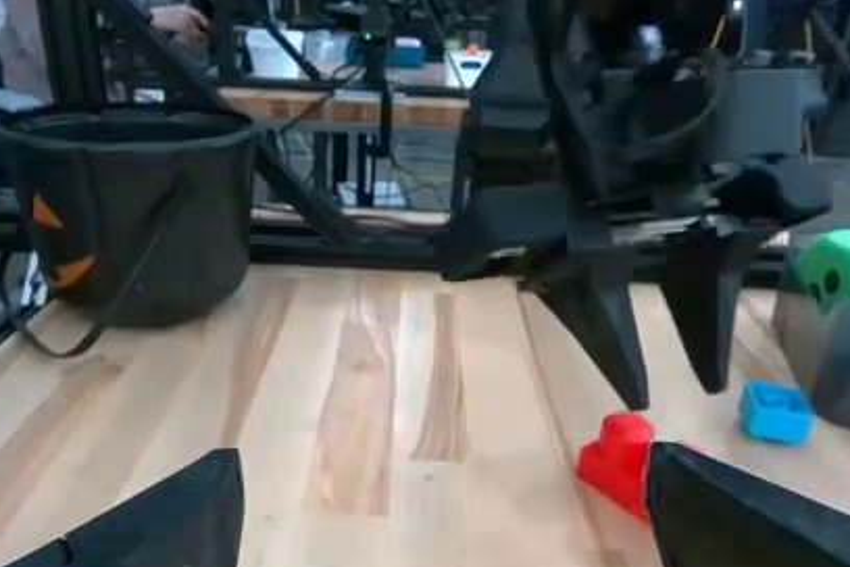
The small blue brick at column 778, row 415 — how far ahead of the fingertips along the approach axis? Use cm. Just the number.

26.6

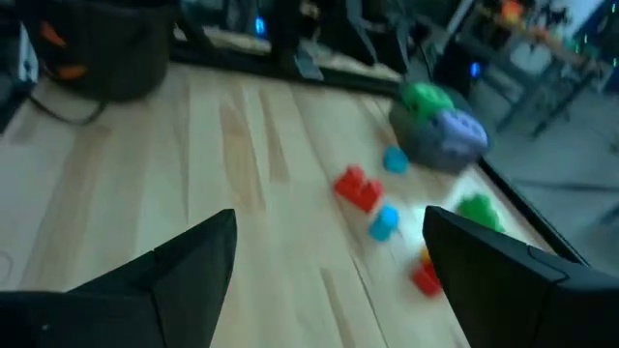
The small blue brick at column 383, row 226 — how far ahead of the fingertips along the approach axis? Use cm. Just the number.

23.6

